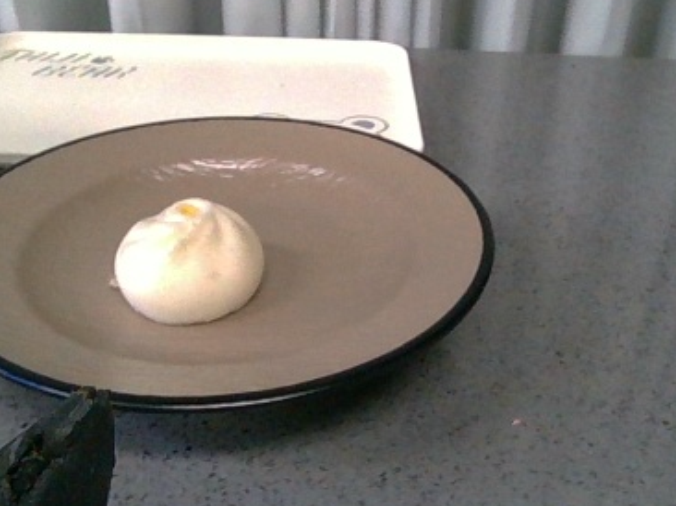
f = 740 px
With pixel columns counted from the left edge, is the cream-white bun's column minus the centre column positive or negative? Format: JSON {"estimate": "negative"}
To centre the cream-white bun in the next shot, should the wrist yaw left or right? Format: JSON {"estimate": "left"}
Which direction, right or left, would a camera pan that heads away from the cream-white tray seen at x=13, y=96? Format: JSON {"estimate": "right"}
